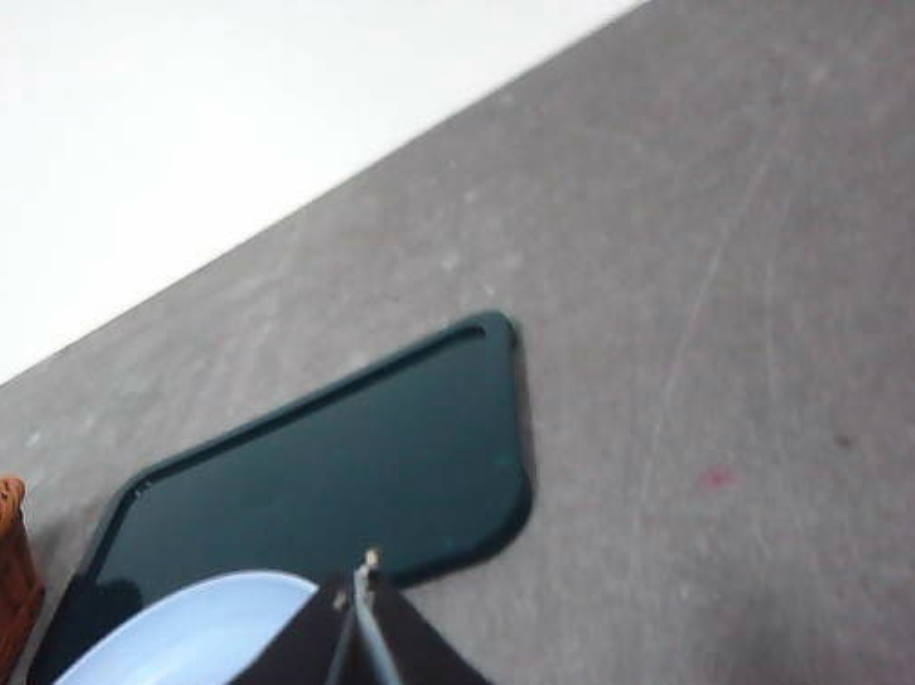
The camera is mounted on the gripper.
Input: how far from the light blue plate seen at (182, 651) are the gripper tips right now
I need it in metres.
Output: About 0.241 m.
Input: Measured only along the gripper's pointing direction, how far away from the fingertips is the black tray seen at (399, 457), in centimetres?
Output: 23.7 cm or so.
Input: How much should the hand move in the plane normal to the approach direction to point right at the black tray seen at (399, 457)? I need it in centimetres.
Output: The gripper should go 2.0 cm right and 7.2 cm down.
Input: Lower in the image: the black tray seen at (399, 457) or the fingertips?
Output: The fingertips are lower in the image.
